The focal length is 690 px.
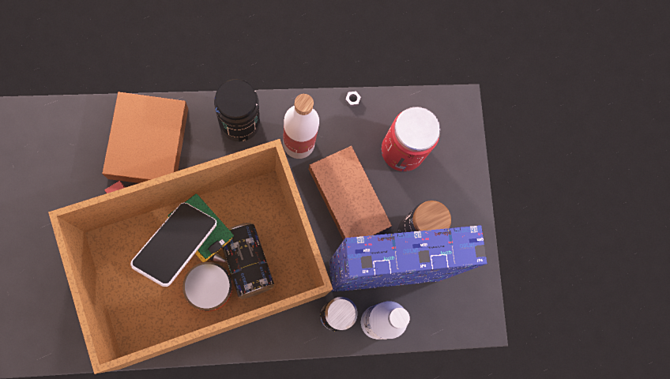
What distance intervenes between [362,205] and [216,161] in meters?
0.29

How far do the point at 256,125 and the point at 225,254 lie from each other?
0.24 meters

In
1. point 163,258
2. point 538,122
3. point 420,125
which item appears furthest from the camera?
point 538,122

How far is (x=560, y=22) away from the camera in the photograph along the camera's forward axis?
2.37m

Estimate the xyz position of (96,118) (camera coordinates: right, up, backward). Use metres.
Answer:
(-0.444, 0.132, -1.292)

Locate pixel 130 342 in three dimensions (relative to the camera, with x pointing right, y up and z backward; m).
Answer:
(-0.357, -0.267, -1.209)

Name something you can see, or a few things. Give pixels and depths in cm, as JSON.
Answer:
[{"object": "can", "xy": [207, 287], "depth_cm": 120.6}, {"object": "box", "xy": [406, 257], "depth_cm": 98.4}]

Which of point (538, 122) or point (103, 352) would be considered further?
point (538, 122)

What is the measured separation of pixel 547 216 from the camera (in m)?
2.22

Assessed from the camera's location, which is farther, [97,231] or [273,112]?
[273,112]

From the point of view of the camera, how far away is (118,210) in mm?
1175

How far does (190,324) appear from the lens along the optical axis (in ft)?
4.02

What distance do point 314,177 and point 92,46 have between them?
4.146 ft

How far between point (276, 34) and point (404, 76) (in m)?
0.44

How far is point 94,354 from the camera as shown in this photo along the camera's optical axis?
1.04 metres

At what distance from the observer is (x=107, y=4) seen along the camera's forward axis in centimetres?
224.2

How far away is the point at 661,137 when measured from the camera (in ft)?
7.58

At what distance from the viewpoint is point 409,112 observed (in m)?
1.19
